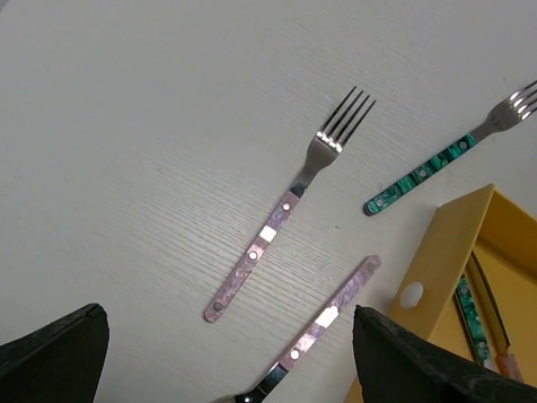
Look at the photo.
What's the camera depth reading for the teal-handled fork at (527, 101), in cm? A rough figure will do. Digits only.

40

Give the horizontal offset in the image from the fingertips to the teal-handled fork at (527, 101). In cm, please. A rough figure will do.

26 to the right

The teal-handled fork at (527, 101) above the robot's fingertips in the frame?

yes

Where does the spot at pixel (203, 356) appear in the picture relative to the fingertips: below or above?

below

